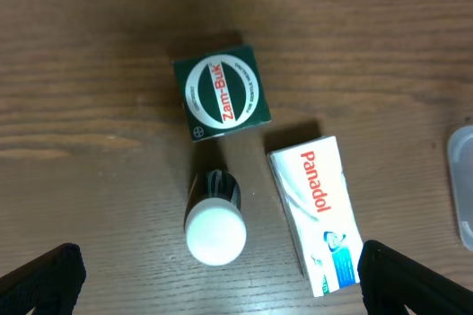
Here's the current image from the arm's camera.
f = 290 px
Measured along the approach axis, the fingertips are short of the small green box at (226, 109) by 0.14 metres.
